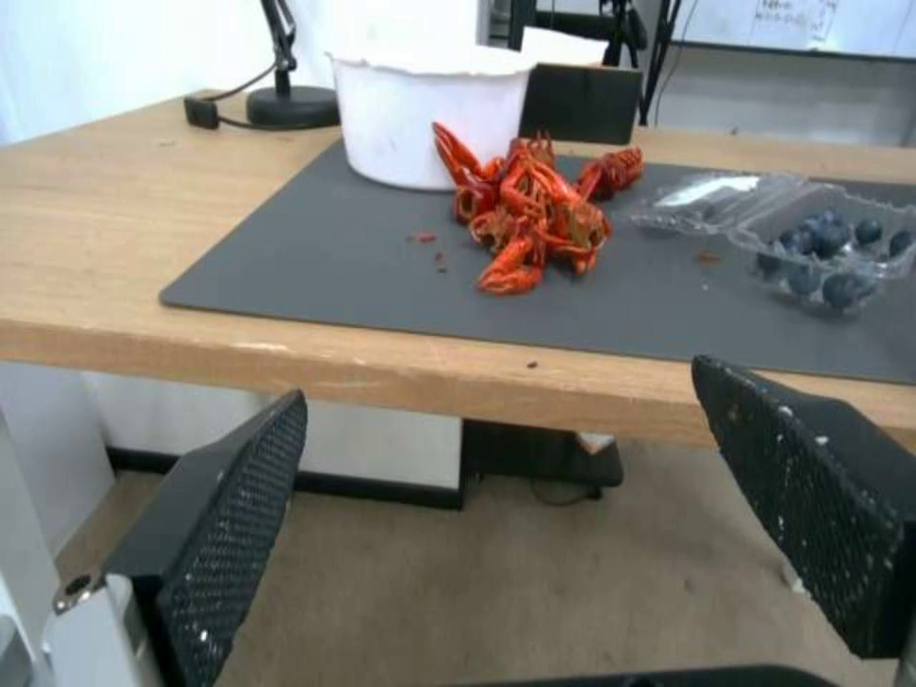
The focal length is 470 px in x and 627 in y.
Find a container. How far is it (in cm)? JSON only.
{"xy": [396, 92], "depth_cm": 42.0}
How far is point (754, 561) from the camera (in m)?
1.145
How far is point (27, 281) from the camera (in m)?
0.304
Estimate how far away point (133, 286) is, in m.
0.304
